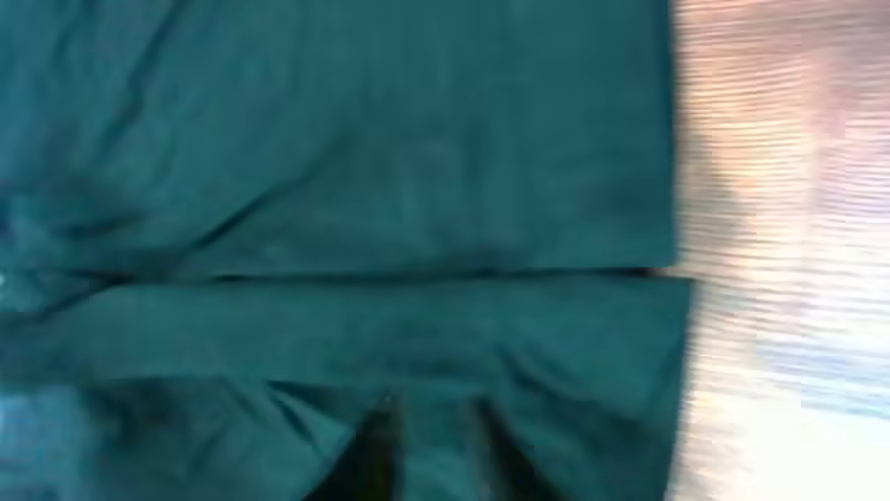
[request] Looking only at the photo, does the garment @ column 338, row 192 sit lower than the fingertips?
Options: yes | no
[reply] no
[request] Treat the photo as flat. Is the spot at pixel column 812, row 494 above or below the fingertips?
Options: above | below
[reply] below
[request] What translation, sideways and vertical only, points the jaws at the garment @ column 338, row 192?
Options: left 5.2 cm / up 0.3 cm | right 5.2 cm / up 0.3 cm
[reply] left 5.2 cm / up 0.3 cm
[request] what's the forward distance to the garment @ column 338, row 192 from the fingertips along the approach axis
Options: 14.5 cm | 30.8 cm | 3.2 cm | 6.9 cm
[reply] 14.5 cm
